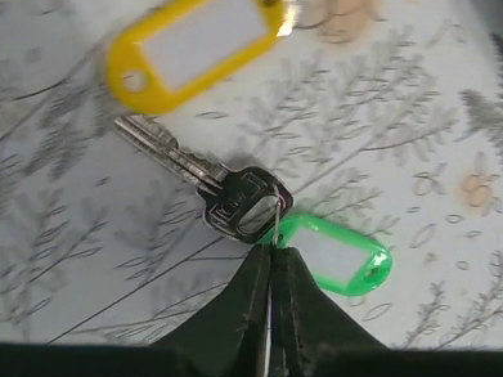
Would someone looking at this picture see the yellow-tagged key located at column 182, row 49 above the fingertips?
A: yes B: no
A
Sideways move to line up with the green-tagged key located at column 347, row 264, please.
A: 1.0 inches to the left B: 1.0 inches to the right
B
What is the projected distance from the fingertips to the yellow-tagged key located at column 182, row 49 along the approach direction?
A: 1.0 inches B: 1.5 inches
A
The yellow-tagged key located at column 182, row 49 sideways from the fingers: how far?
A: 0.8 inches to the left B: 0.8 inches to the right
A
